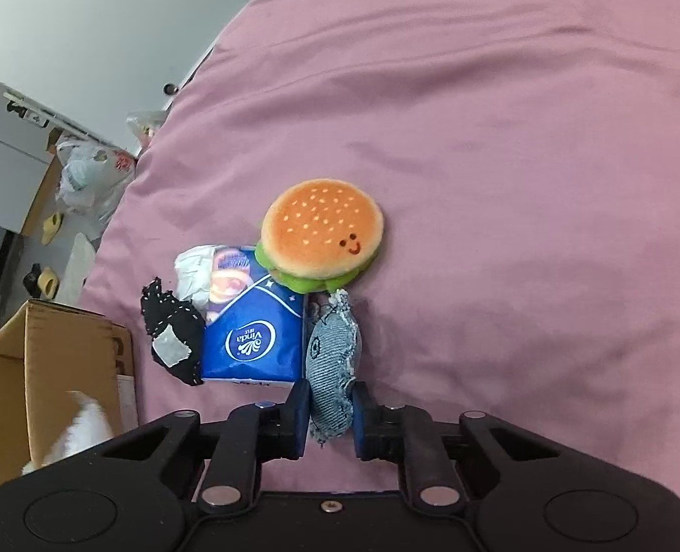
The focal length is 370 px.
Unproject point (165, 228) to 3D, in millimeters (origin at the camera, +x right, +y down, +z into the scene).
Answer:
(-136, -39, 268)

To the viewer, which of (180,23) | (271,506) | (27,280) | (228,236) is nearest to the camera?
(271,506)

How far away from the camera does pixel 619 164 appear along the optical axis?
0.416 feet

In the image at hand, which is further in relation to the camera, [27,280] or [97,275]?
[27,280]

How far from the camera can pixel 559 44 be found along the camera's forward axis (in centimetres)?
14.9

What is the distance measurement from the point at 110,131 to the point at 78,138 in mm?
225

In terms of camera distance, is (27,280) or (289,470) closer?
(289,470)

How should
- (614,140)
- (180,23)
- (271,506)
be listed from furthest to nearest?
1. (180,23)
2. (614,140)
3. (271,506)

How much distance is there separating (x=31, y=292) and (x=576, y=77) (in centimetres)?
201.7

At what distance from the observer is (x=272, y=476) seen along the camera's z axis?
174mm

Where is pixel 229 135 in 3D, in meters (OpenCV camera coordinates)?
(-0.080, -0.105, 0.252)

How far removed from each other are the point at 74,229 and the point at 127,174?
0.52 metres

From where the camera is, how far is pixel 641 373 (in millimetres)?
104

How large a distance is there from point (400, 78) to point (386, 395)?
0.17 meters

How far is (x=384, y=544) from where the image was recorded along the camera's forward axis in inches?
1.72

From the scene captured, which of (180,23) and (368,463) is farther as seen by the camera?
(180,23)

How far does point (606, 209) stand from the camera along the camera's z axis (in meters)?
0.13

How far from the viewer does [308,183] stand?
0.17 meters

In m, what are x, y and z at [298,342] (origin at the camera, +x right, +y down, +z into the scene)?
(-0.019, 0.031, 0.172)

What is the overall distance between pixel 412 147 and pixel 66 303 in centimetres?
152.4

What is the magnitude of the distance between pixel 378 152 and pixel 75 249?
153.4 cm

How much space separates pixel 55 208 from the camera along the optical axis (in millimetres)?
1527

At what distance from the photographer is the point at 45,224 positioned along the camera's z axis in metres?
1.43
